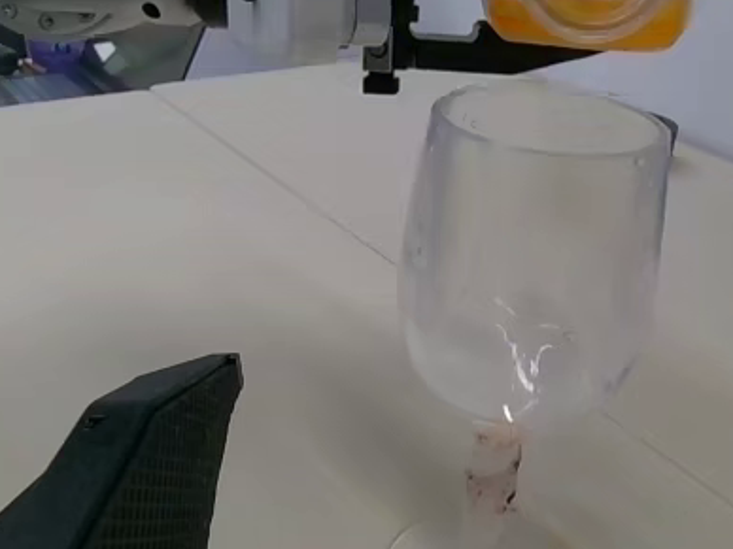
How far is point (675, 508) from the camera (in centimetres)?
29.7

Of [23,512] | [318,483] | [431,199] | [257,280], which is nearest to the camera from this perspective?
[23,512]

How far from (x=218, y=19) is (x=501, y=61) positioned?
0.09m

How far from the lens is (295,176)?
0.58 m

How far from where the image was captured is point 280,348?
1.237 feet

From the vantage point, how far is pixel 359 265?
459 millimetres

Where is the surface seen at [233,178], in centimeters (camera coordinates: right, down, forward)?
(-9.8, -7.1, 56.3)

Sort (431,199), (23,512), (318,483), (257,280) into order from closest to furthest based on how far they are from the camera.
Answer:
(23,512) < (431,199) < (318,483) < (257,280)

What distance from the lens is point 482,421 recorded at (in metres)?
0.20

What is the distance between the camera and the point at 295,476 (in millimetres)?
302

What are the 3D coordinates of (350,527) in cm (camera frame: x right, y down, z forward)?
(-0.6, 9.6, 28.1)

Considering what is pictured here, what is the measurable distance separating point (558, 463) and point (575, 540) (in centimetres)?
4.3

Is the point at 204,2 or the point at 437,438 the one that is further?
the point at 437,438

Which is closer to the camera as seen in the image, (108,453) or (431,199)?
(108,453)

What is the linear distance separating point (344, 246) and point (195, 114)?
0.916 feet

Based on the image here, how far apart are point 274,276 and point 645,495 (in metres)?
0.24

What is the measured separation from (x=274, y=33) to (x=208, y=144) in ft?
1.47

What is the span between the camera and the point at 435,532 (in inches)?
11.02

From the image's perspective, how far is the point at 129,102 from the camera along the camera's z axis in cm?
69.6

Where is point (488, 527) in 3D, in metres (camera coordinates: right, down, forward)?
(0.039, 0.082, 0.238)

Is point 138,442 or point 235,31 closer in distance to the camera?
point 138,442

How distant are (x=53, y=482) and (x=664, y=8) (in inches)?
6.92

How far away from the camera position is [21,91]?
3.354ft
